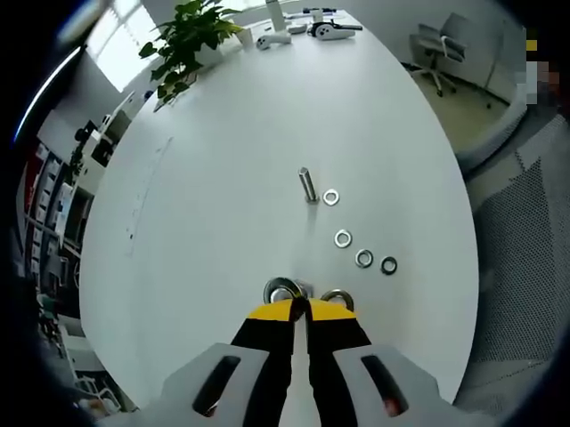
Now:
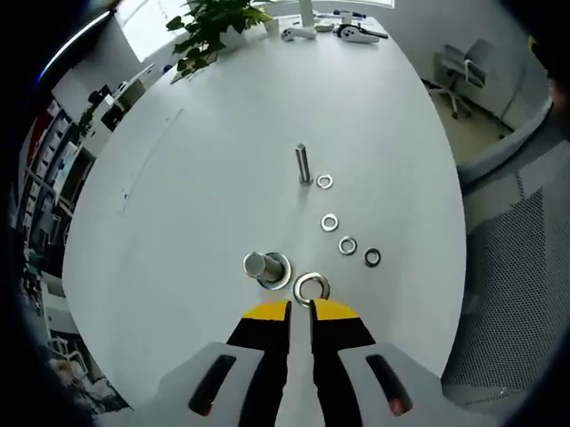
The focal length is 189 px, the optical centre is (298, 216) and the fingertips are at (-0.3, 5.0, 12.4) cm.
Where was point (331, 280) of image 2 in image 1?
[353, 294]
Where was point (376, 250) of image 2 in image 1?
[391, 258]
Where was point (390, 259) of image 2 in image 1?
[405, 265]
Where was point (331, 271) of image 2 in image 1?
[352, 285]
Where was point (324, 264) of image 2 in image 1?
[344, 279]
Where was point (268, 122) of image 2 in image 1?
[260, 141]
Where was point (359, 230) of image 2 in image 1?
[372, 242]
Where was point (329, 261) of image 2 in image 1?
[349, 275]
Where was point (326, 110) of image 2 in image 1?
[316, 119]
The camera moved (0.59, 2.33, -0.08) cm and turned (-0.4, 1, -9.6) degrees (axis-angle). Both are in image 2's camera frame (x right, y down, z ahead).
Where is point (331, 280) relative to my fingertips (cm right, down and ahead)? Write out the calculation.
In image 1: (353, 294)
Lens distortion: too large to triangulate
Estimated depth: about 17.9 cm
Right of the camera: about 3.3 cm
Down from the camera: about 6.3 cm
From the fingertips = (right, down, depth) - fingertips = (3.3, 6.3, 17.9) - (-0.3, 5.0, 12.4) = (3.6, 1.3, 5.5) cm
If I closed now, would that point be between the fingertips? no
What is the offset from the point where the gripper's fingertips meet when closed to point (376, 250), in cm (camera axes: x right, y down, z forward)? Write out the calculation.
In image 1: (391, 258)
Lens distortion: too large to triangulate
Estimated depth: about 18.2 cm
Right of the camera: about 8.1 cm
Down from the camera: about 3.5 cm
From the fingertips = (right, down, depth) - fingertips = (8.1, 3.5, 18.2) - (-0.3, 5.0, 12.4) = (8.4, -1.5, 5.8) cm
If I closed now, would that point be between the fingertips? no
